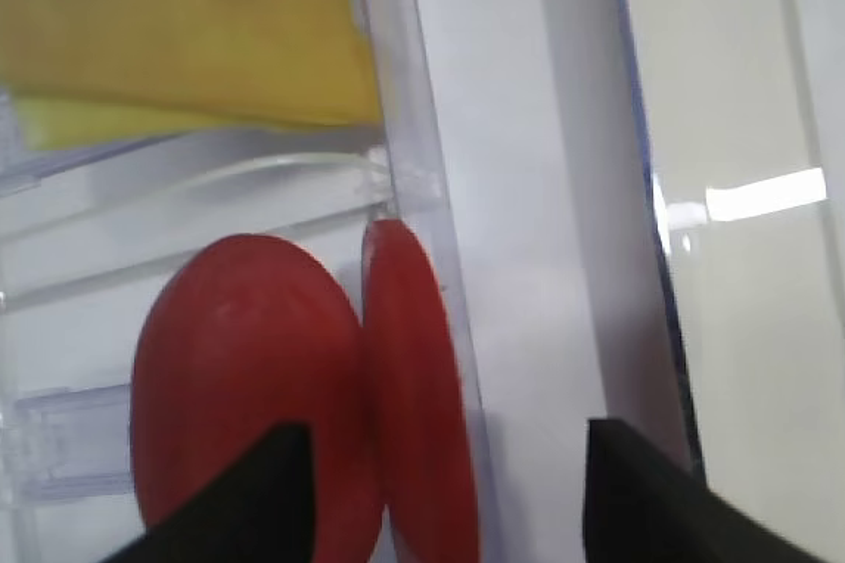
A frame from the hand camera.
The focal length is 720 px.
**my fingertips and the tomato slice at 423,457: how far apart?**
~0.5 cm

